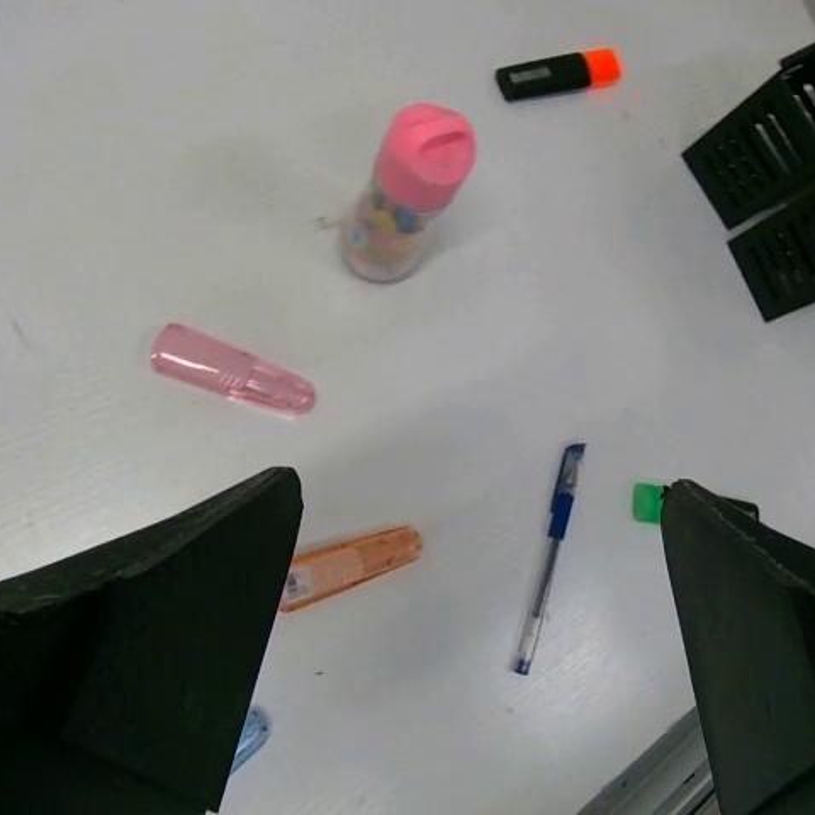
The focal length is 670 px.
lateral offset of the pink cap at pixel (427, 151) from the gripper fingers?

left by 3.0 cm

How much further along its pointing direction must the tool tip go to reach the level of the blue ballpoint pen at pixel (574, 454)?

17.7 cm

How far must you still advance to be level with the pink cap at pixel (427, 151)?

19.8 cm

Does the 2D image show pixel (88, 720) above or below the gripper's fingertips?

below

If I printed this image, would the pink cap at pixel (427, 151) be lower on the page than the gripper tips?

no

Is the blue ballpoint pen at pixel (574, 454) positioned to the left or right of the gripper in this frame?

right

